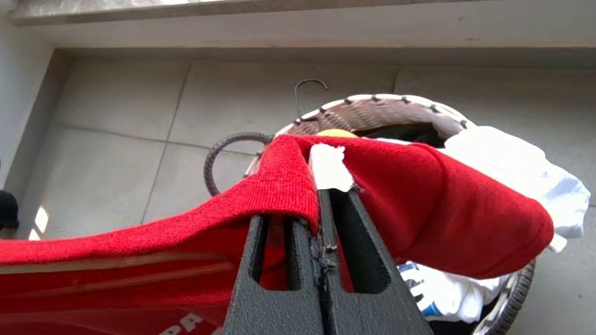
Which of the point at [420, 131] and the point at [473, 300] is the camera farther from?

point at [420, 131]

In three-dimensional space, how far apart are the point at [563, 214] and the point at [466, 150] in meters? Number only.

0.121

Estimate depth: the point at [466, 150]. (in meters) Number only.

0.529

